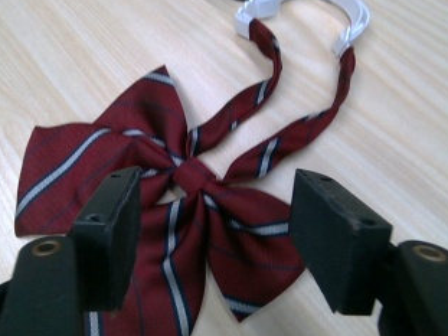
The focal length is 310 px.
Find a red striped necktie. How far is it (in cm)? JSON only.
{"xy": [221, 228], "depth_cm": 14.2}
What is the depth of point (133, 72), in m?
0.190
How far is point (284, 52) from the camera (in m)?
0.187
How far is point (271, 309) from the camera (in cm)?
13.8
